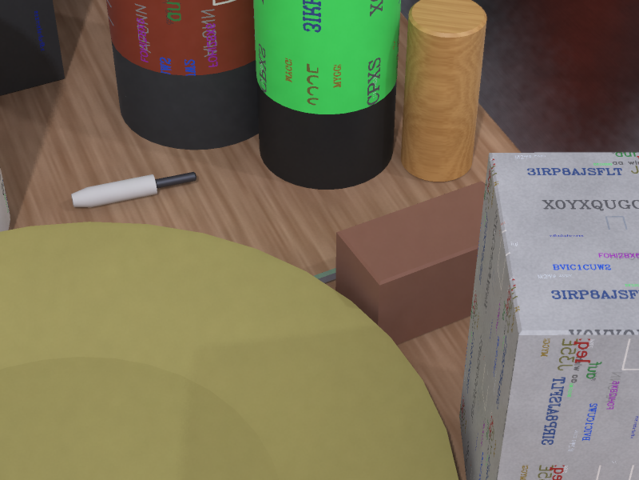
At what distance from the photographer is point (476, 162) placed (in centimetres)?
56.9

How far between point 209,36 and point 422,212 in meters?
0.123

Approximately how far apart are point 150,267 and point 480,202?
0.129 meters

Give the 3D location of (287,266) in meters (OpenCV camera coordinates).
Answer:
(-0.012, 0.010, 0.486)

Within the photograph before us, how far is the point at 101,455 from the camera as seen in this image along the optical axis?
44.2 cm

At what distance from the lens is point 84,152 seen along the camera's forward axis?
1.883 ft

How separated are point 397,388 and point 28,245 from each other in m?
0.158

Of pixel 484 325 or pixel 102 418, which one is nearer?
pixel 484 325

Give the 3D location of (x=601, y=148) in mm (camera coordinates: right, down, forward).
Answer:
(345, -112, 1575)

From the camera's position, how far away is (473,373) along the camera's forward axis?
41.8cm

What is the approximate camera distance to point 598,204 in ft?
1.186

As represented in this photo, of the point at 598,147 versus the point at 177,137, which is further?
the point at 598,147

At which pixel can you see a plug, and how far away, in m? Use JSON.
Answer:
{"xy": [126, 190], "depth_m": 0.543}

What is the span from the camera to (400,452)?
1.398 feet

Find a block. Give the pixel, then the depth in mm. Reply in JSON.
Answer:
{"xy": [414, 263], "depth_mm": 466}

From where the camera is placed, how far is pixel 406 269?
0.463 m

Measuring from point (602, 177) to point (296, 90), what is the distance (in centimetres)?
18.3

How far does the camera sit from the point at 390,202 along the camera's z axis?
1.798ft
